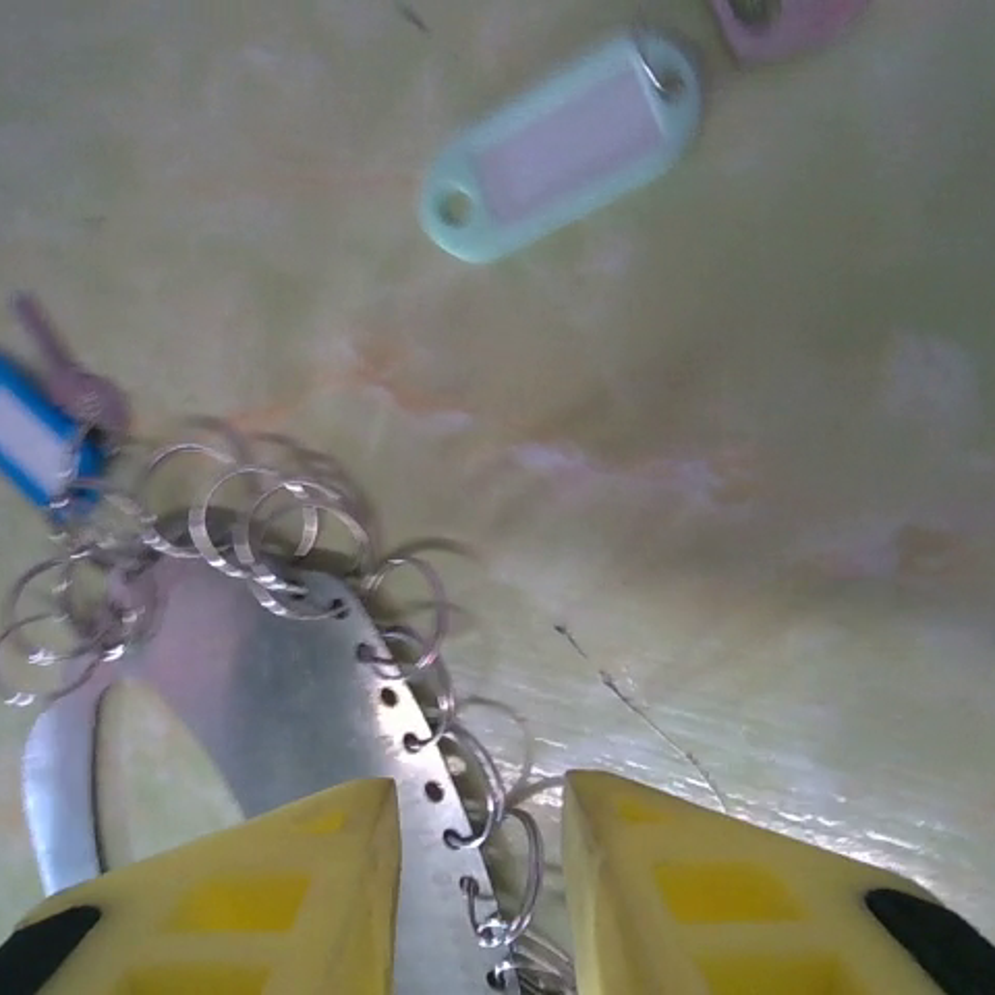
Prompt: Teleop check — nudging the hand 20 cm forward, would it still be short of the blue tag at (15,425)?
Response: Nope

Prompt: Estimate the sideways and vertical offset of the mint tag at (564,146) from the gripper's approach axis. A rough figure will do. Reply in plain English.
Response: Go 1 cm to the right and 7 cm up.

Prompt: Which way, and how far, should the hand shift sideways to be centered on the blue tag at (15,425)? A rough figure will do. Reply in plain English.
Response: 10 cm to the left, approximately.

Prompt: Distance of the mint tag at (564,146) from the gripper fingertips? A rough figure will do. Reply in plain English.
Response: About 10 cm from the mint tag at (564,146).

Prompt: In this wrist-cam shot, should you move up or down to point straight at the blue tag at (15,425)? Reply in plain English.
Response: Up from the camera's view.

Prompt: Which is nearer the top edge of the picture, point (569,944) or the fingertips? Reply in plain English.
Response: The fingertips are nearer the top of the picture than point (569,944).

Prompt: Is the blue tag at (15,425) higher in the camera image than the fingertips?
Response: Yep.

